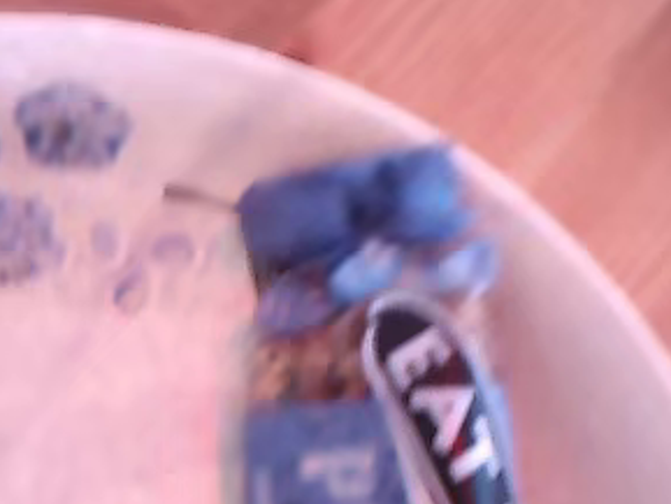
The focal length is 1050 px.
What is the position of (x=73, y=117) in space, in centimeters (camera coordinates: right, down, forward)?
(-3.8, -1.9, 16.4)

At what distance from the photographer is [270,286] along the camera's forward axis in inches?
6.38

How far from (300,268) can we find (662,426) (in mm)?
60

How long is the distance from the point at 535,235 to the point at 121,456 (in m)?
0.073

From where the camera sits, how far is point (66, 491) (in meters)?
0.163

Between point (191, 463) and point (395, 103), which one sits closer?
point (191, 463)

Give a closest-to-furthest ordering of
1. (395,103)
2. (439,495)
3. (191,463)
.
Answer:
1. (439,495)
2. (191,463)
3. (395,103)

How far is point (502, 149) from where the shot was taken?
0.669ft

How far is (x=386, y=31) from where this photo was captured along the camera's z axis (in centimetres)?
20.6

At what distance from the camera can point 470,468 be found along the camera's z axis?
0.461 ft

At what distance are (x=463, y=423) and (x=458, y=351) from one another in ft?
0.034

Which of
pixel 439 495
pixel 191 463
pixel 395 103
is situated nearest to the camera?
pixel 439 495

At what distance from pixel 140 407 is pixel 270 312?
0.089 feet

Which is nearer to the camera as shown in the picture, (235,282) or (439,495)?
(439,495)

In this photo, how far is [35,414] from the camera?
166 millimetres

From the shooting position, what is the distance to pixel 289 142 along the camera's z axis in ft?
0.537

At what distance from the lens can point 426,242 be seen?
15.4 centimetres

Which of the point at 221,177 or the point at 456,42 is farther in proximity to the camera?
the point at 456,42

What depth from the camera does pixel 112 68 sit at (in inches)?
6.27

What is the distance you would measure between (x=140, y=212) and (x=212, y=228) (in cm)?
1.1

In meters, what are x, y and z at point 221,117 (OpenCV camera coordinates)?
(-0.017, -0.020, 0.163)

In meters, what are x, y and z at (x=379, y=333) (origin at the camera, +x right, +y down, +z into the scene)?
(0.006, 0.011, 0.148)

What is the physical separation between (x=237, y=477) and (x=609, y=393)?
2.39 inches
